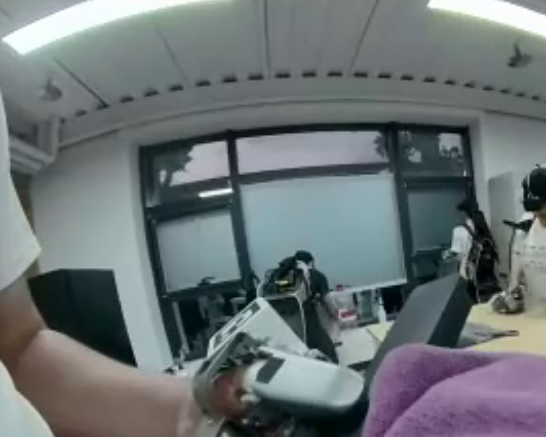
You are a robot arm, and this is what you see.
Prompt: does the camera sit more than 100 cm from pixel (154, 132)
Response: yep

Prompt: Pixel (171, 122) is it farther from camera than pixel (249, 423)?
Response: yep

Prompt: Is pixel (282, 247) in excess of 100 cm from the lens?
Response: yep

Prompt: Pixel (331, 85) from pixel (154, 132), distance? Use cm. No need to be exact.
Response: As the crow flies, pixel (331, 85) to pixel (154, 132) is 163 cm.

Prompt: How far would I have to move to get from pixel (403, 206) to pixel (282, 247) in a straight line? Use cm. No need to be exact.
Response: Between pixel (403, 206) and pixel (282, 247), the distance is 131 cm.

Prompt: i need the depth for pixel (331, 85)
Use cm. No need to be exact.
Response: In camera coordinates, pixel (331, 85) has a depth of 302 cm.

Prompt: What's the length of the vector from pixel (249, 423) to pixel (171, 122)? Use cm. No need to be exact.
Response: Going straight from pixel (249, 423) to pixel (171, 122) covers 325 cm.

